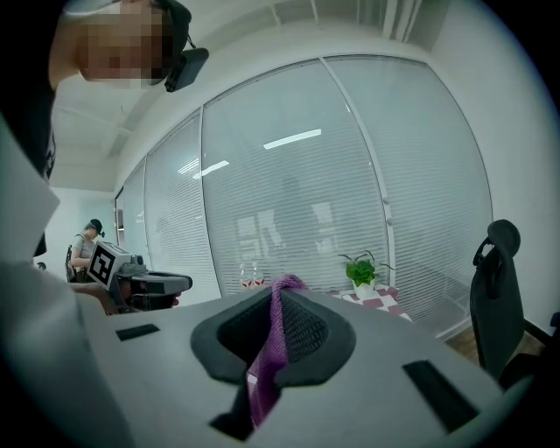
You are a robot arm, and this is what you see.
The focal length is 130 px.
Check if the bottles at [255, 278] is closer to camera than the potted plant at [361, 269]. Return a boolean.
False
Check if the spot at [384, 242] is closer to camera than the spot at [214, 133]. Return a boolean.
True
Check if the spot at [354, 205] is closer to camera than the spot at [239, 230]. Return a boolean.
True
